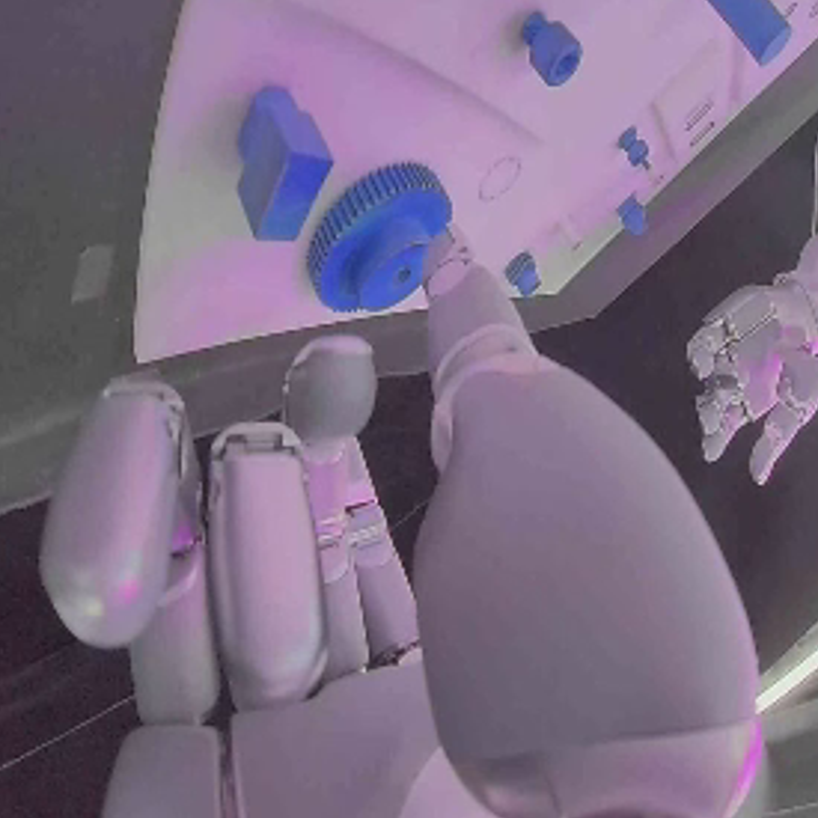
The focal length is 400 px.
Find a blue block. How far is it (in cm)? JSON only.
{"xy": [287, 156], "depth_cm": 7.3}
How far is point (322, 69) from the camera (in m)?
0.083
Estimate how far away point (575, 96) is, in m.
0.133
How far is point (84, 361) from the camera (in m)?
0.111
